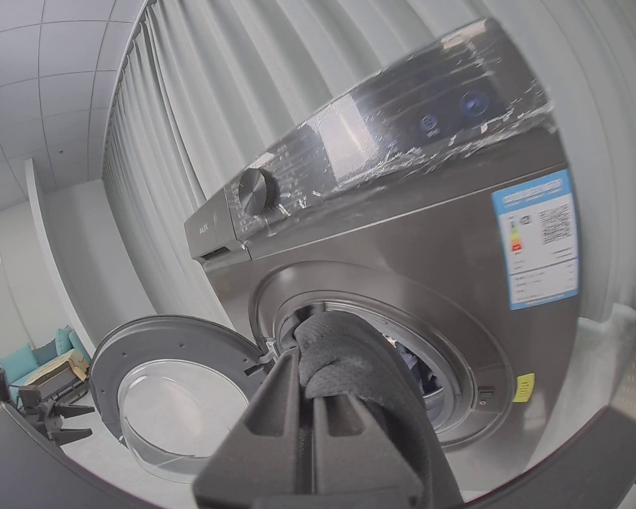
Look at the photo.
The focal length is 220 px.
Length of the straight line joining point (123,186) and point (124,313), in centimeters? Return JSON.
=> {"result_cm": 213.5}
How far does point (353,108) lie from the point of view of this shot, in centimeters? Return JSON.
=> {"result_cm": 16.6}
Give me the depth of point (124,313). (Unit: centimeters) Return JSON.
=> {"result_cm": 278.4}
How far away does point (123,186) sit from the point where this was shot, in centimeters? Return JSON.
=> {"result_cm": 207.9}
